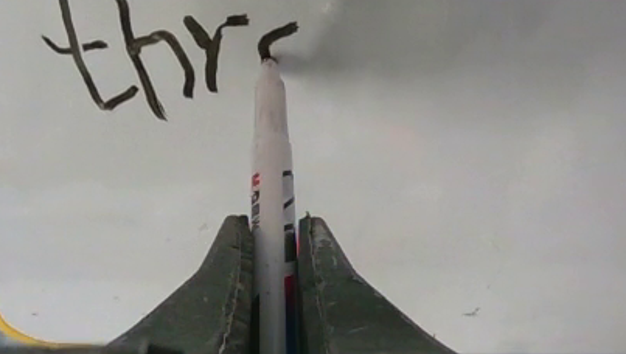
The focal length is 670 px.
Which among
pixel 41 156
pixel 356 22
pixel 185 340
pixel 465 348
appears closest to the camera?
pixel 185 340

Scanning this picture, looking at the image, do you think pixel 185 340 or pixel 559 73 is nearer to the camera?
pixel 185 340

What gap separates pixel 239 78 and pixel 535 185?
98 mm

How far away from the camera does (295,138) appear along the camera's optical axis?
207 millimetres

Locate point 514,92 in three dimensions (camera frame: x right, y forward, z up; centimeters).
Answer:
(5.6, 18.7, 2.4)

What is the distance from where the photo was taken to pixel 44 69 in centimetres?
19.2

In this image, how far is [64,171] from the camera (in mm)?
223

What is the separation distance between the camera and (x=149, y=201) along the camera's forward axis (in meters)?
0.23

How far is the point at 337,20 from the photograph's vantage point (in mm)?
175

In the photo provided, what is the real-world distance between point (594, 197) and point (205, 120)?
125 mm

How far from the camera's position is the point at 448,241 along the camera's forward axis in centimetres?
23.7

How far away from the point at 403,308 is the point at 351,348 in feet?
0.65

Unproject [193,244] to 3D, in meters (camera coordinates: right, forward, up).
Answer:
(-0.045, 0.248, -0.025)

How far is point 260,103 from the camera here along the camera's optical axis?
0.17 meters

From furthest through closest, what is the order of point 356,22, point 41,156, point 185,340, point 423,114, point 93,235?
1. point 93,235
2. point 41,156
3. point 423,114
4. point 356,22
5. point 185,340

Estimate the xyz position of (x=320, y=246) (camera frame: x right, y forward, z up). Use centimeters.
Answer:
(0.1, 11.8, -1.2)

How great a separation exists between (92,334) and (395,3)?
212 mm

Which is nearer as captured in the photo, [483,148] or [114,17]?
[114,17]

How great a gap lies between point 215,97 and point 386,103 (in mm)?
50

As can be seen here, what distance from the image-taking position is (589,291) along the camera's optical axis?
251mm

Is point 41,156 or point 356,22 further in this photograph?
point 41,156

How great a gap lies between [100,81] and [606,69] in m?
0.14

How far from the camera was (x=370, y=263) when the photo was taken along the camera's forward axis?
0.25 m
